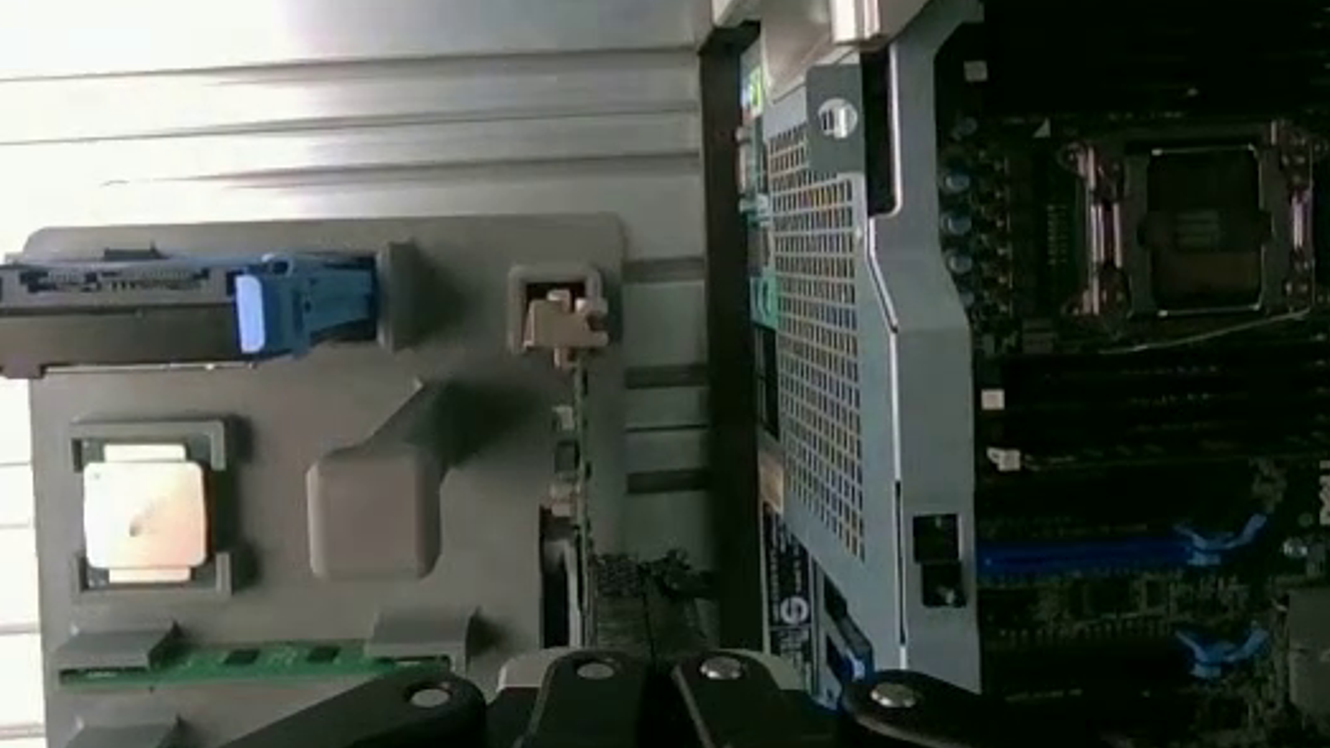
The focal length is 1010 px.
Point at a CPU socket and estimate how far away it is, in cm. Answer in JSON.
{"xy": [1199, 232], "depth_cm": 36.1}
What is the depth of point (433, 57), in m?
0.373
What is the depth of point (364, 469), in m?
0.232
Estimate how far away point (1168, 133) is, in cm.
36.0
